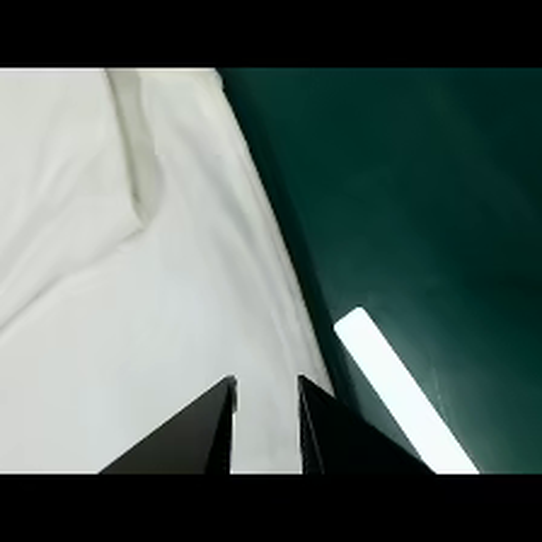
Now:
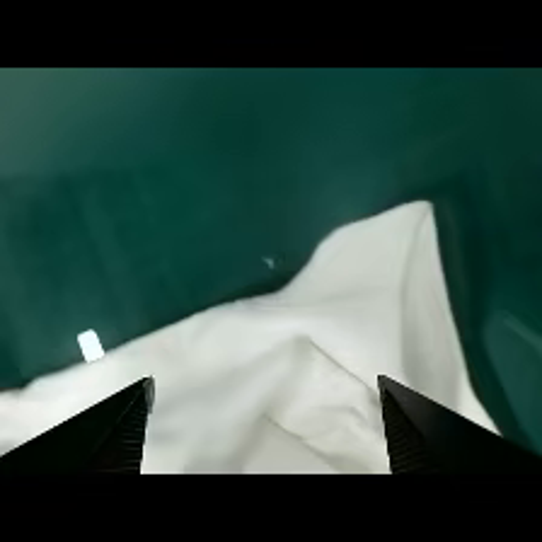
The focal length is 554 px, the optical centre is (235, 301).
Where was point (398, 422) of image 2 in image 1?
on the gripper
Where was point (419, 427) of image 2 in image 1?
on the gripper
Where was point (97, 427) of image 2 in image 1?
on the gripper
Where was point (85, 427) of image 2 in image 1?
on the gripper
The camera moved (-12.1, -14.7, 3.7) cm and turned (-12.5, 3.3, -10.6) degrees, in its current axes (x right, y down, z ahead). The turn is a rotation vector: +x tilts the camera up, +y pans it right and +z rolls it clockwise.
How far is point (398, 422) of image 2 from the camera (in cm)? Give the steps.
Match in image 1: it moves with the camera, so can't triangulate
Estimated depth ~ 15.3 cm
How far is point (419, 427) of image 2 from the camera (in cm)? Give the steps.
Match in image 1: it moves with the camera, so can't triangulate
Estimated depth ~ 13.4 cm
